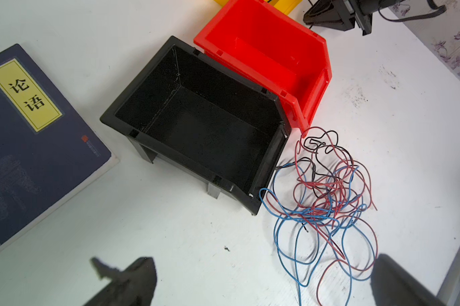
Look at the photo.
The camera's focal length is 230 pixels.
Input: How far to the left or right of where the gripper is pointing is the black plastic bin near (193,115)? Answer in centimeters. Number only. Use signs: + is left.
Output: 9.8
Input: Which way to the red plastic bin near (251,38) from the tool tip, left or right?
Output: left
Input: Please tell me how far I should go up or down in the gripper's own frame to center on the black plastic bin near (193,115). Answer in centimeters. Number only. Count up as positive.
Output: -2.6
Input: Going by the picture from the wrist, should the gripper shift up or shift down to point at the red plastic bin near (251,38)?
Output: up
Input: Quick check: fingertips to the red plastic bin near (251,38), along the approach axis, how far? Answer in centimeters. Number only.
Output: 33.1
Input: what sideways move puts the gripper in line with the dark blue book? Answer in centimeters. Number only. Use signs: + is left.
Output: 25.7
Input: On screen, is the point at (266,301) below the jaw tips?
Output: yes
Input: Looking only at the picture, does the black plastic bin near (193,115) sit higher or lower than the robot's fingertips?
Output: higher
